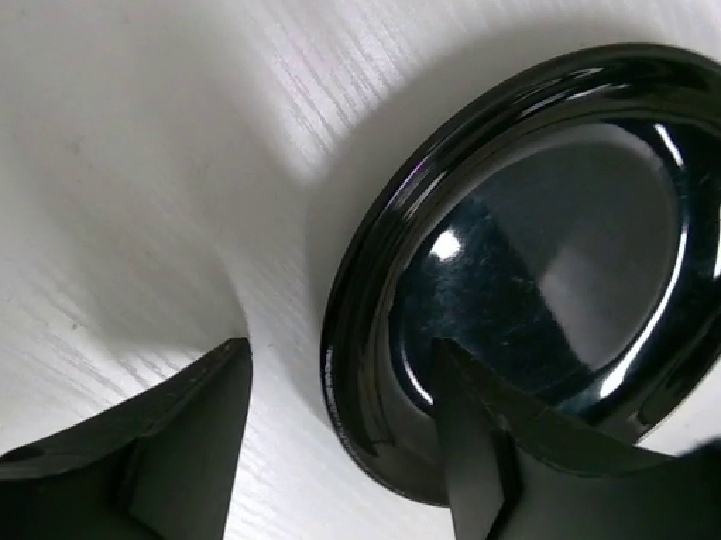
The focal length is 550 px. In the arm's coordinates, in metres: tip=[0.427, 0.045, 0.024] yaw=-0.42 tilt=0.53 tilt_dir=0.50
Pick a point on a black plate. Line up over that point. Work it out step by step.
Black plate: at (565, 240)
Spot straight below the gripper: (336, 348)
Gap right in the picture ≈ 0.068 m
Gap up in the picture ≈ 0.023 m
Picture right, in the arm's axes = (cos(yaw), sin(yaw)) = (cos(-0.42), sin(-0.42)) = (0.913, -0.408)
Picture up, in the arm's axes = (-sin(yaw), cos(yaw)) = (0.408, 0.913)
Move = gap right × picture right + gap up × picture up = 0.068 × (0.913, -0.408) + 0.023 × (0.408, 0.913) = (0.071, -0.007) m
Target = tip + move = (0.427, 0.045) + (0.071, -0.007) = (0.498, 0.038) m
Distance to move = √(0.071² + (-0.007)²) = 0.071 m
Lined up to begin with (within 0.02 m)? 0.071 ≥ 0.02, so no
